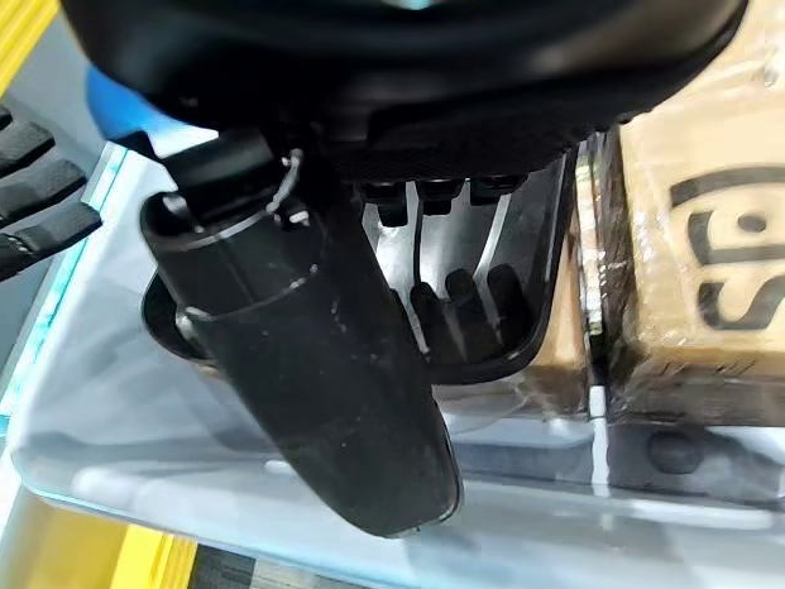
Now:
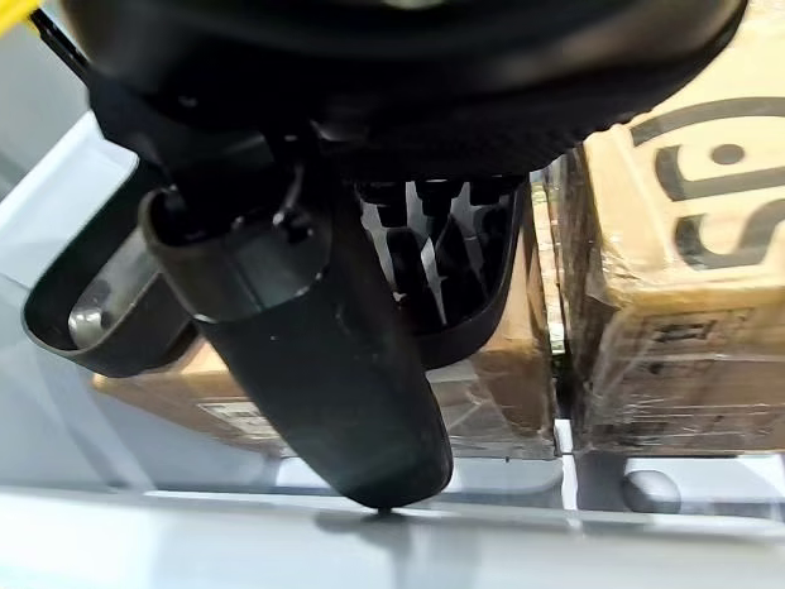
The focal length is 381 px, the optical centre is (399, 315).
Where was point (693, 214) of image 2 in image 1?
[715, 279]
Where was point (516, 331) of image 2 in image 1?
[559, 349]
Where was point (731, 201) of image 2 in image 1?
[748, 270]
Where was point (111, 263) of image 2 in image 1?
hidden
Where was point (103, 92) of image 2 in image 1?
on the gripper
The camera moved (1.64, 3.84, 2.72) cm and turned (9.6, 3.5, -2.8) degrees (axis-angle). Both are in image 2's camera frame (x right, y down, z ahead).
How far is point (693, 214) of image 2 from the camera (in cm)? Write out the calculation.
Match in image 1: (715, 279)
Lens distortion: small
Corrected for the turn = (715, 279) rotated by (-9.6, -3.5, 2.8) degrees = (678, 357)
Shift in y = 357 − 214 = 143 px
Pixels from centre = 357 − 315 = 42 px
Depth = (focal length × move down − pixels from centre × move ahead) / shift = (381 × 3.84 − 42 × 2.72) / 143 = (1463.04 − 114.24) / 143 = 1348.8 / 143 = 9.4 cm
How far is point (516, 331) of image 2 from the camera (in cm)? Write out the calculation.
Match in image 1: (559, 349)
Lens distortion: small
Corrected for the turn = (559, 349) rotated by (-9.6, -3.5, 2.8) degrees = (533, 421)
Shift in y = 421 − 331 = 90 px
Pixels from centre = 421 − 315 = 106 px
Depth = (focal length × move down − pixels from centre × move ahead) / shift = (381 × 3.84 − 106 × 2.72) / 90 = (1463.04 − 288.32) / 90 = 1174.72 / 90 = 13.1 cm
